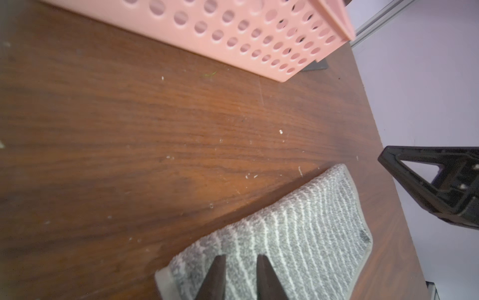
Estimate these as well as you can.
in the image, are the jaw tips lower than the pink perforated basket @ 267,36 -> Yes
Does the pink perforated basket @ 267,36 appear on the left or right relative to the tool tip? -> Right
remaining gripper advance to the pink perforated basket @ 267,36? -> 11.0 cm
